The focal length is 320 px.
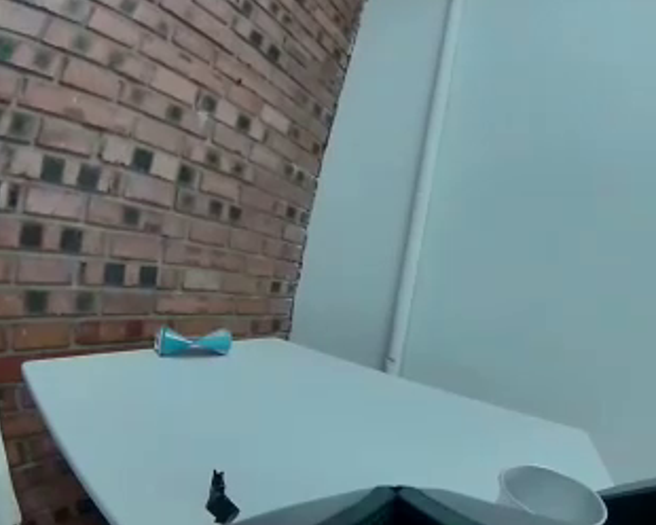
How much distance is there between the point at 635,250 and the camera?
0.57 metres

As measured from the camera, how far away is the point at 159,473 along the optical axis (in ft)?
0.79

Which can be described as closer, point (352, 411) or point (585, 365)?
point (352, 411)

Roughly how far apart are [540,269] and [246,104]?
889mm

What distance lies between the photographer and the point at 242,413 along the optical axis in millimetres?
389

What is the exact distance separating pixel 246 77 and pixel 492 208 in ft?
2.45

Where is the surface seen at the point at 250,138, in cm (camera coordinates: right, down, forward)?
(-21.7, -34.4, 89.6)

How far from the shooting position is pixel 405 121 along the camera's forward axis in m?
0.99

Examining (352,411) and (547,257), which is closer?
(352,411)

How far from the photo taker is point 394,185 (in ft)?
3.19

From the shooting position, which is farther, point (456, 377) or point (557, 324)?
point (456, 377)

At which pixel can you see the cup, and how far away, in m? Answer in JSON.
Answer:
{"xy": [551, 494], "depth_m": 0.150}

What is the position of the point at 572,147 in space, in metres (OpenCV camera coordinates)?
(0.624, -0.340, 0.695)

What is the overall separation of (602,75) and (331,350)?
1.18 metres

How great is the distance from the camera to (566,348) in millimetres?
628

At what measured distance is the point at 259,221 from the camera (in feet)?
3.16

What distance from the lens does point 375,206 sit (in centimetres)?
99.7

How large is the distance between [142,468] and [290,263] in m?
0.87
